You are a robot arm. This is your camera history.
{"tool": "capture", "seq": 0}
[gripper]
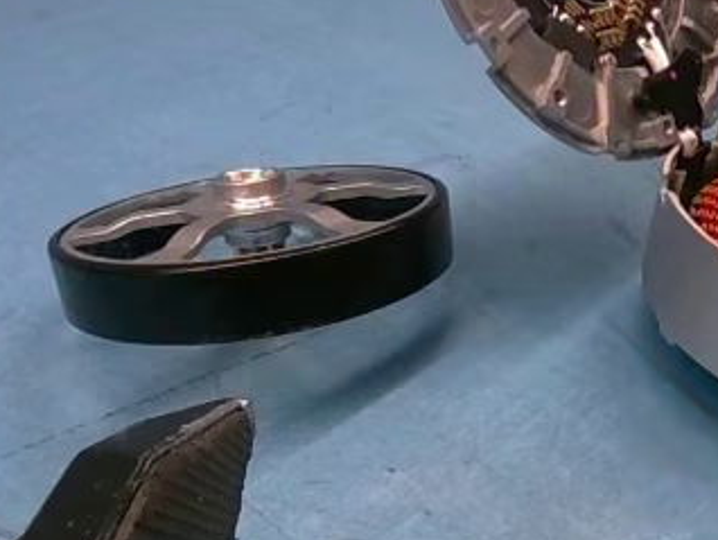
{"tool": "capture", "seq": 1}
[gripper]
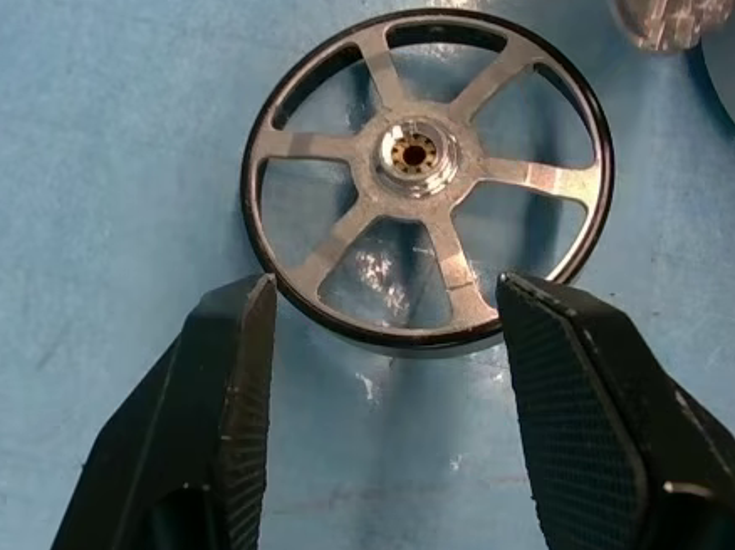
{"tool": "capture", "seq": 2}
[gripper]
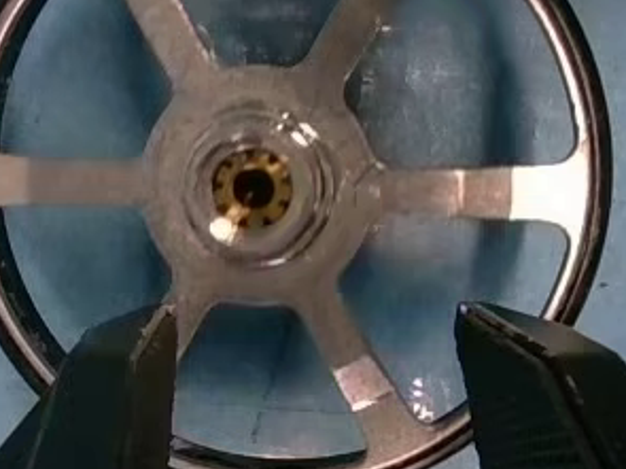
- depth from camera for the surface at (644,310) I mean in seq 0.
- Around 0.195 meters
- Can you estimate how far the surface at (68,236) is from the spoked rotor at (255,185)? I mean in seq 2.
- Around 0.034 meters
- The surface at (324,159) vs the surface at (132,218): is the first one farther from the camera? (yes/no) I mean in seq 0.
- Yes
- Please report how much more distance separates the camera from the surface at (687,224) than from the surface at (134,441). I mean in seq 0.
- Around 0.080 meters
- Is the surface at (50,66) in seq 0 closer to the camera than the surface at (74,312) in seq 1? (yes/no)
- No
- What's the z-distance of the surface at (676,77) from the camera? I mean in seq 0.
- Around 0.193 meters
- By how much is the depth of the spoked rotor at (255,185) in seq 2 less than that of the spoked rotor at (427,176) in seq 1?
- 0.031 meters
